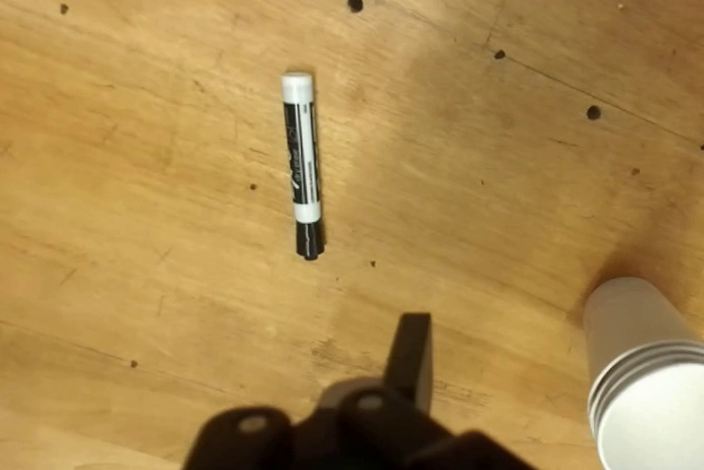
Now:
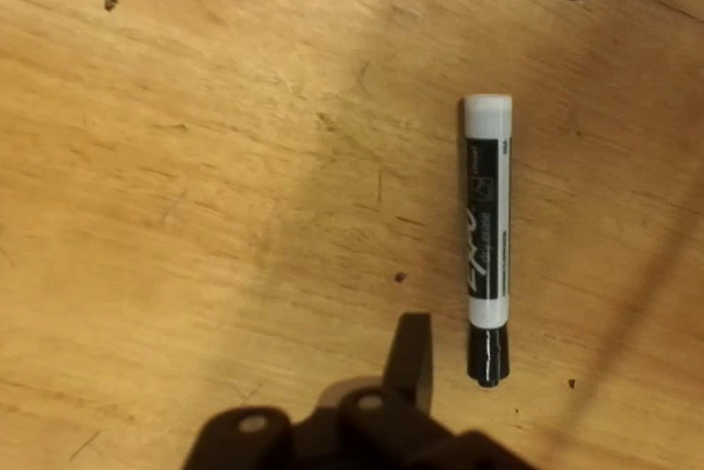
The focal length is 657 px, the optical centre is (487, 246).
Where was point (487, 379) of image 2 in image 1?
[308, 255]
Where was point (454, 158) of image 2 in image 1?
[282, 112]
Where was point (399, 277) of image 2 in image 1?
[253, 187]
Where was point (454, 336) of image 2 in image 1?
[290, 227]
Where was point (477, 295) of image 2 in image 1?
[296, 201]
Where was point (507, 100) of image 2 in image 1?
[307, 78]
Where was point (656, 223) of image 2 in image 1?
[423, 162]
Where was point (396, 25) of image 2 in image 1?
[239, 27]
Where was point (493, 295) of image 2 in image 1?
[305, 201]
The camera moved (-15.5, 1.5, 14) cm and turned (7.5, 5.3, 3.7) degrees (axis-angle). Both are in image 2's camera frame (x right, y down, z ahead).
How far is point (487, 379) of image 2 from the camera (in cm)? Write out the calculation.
In image 1: (308, 255)
Lens distortion: small
Corrected for the turn = (308, 255) rotated by (-7.5, -5.3, -3.7) degrees = (242, 357)
Shift in x = 242 − 487 = -245 px
Pixels from centre = 242 − 487 = -245 px
Depth = (focal length × move right − pixels from centre × move ahead) ÷ shift = (657 × (-15.5) − (-245) × 14) ÷ (-245) = (-10183.5 − (-3430)) ÷ (-245) = -6753.5 ÷ (-245) = 27.6 cm
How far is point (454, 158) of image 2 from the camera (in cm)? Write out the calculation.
In image 1: (282, 112)
Lens distortion: small
Corrected for the turn = (282, 112) rotated by (-7.5, -5.3, -3.7) degrees = (212, 212)
Shift in x = 212 − 454 = -242 px
Pixels from centre = 212 − 487 = -275 px
Depth = (focal length × move right − pixels from centre × move ahead) ÷ shift = (657 × (-15.5) − (-275) × 14) ÷ (-242) = (-10183.5 − (-3850)) ÷ (-242) = -6333.5 ÷ (-242) = 26.2 cm
